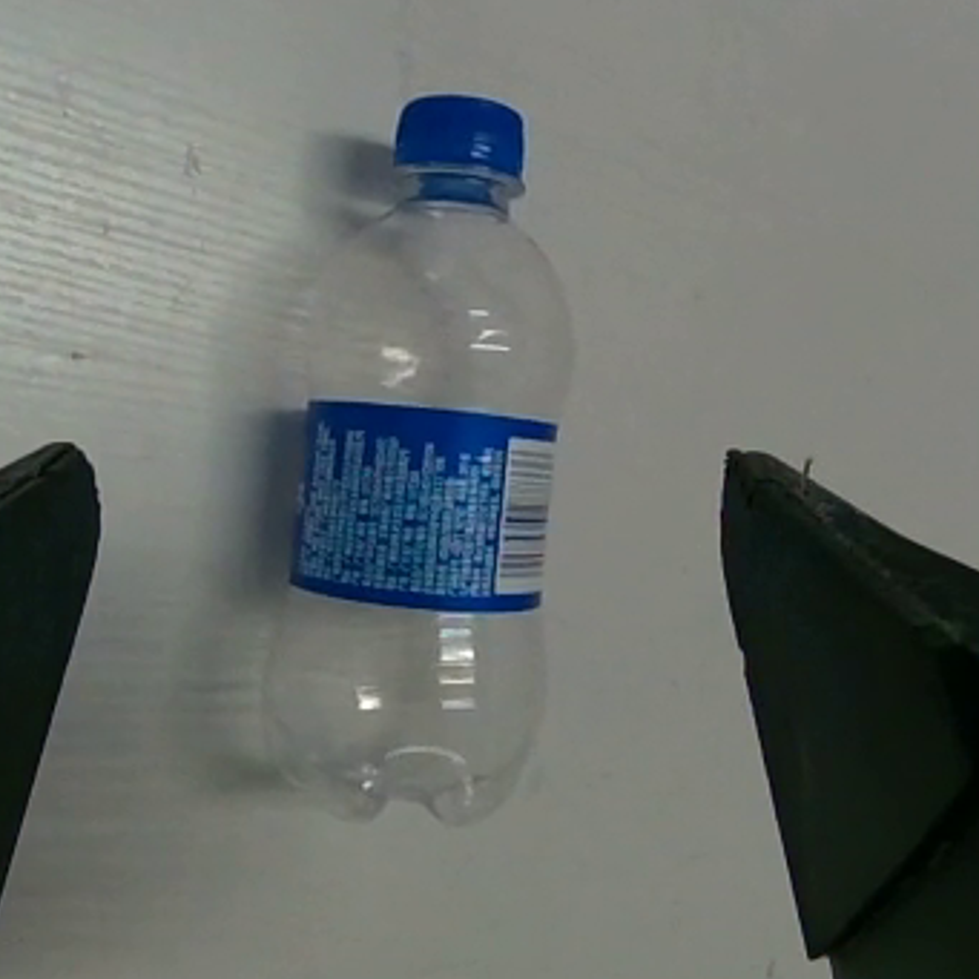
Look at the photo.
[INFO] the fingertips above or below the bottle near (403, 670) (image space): above
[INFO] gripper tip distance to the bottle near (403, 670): 3.8 in
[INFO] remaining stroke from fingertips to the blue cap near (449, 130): 4.5 in
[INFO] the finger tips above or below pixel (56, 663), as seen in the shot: above
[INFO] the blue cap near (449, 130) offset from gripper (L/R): right 0.2 in
